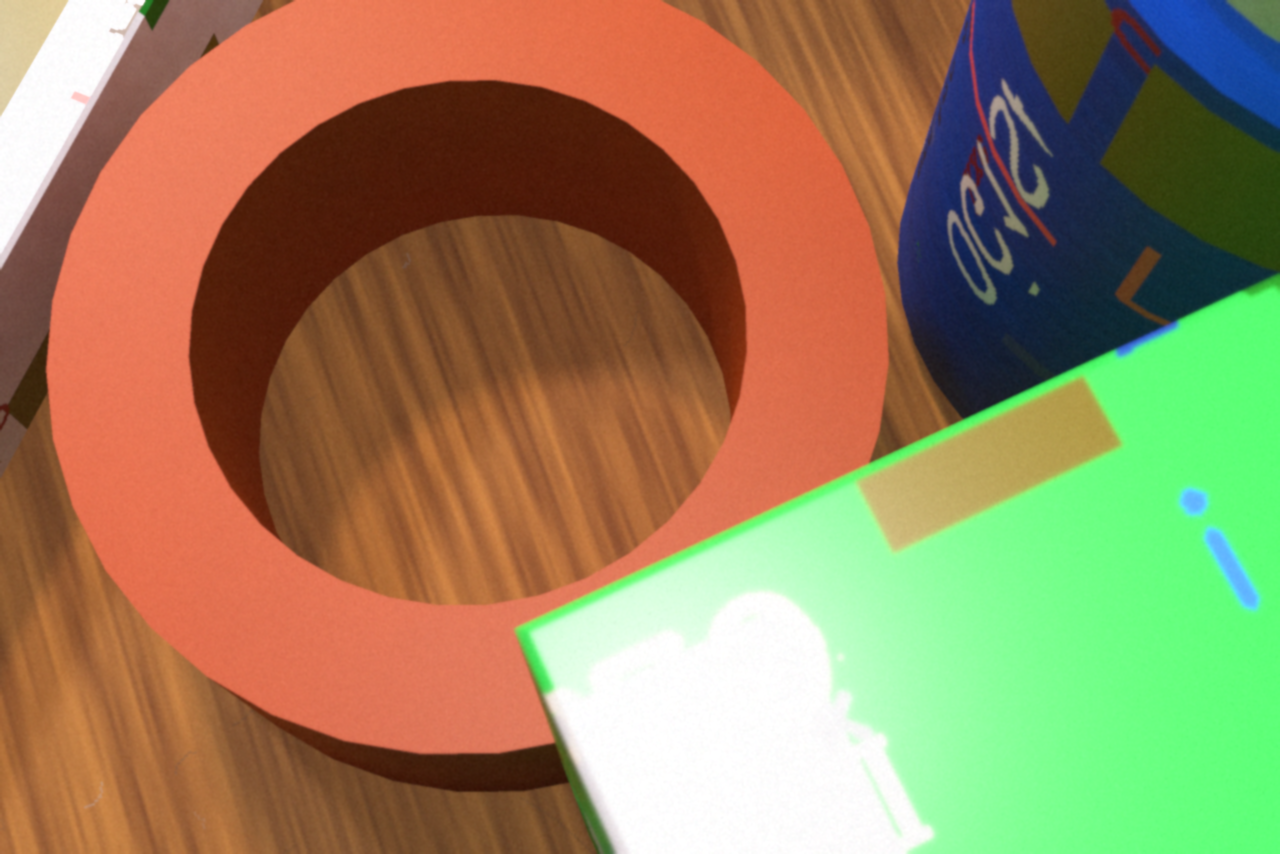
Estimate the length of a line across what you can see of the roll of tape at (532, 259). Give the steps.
Real span: about 11.4 cm
Opposite edges: (171, 645), (733, 45)
Span in pixels = sqrt((733 - 171)^2 + (645 - 45)^2) = 822 px
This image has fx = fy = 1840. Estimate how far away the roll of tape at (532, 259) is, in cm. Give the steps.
Distance = focal length * real span / span in pixels = 1840 * 11.4 / 822 = 25.5 cm
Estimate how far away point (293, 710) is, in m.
0.24
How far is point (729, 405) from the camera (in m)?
0.30
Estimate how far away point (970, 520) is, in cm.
12.1
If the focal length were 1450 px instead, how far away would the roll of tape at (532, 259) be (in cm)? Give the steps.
Distance = focal length * real span / span in pixels = 1450 * 11.4 / 822 = 20.1 cm
